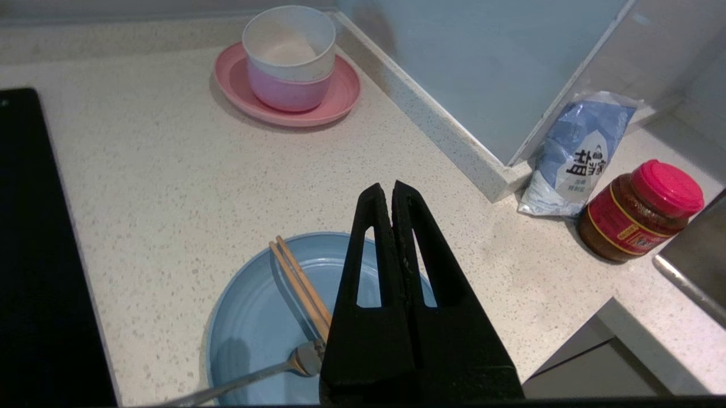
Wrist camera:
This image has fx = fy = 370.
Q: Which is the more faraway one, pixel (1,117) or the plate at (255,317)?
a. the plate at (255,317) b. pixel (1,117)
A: b
